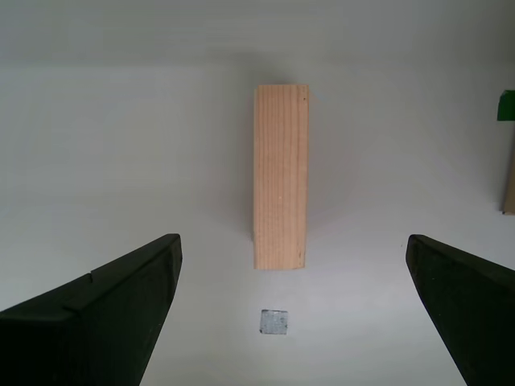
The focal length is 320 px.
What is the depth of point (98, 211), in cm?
27.5
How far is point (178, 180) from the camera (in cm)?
27.2
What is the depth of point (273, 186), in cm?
21.0
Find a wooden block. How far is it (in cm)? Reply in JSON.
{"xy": [282, 106], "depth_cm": 20.3}
